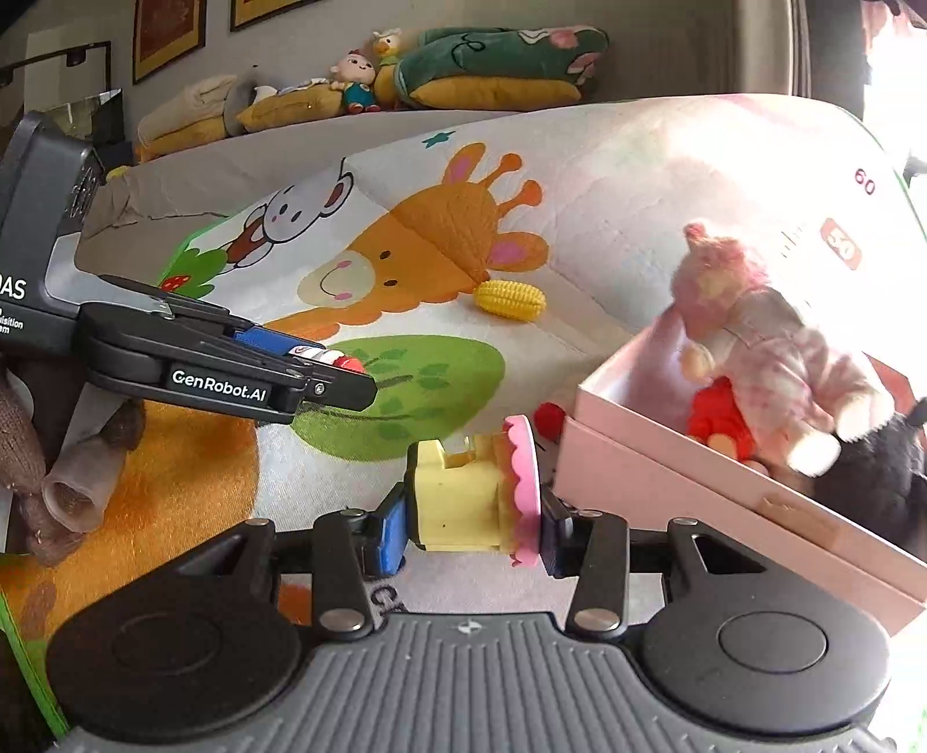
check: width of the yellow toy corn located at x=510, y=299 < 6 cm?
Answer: Yes
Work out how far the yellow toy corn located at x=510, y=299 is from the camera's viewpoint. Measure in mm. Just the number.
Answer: 363
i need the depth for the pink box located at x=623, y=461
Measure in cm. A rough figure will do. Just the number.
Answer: 18
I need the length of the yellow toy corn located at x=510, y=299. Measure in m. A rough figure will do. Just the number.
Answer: 0.06
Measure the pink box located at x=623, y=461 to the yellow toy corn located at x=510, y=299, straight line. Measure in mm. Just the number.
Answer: 218
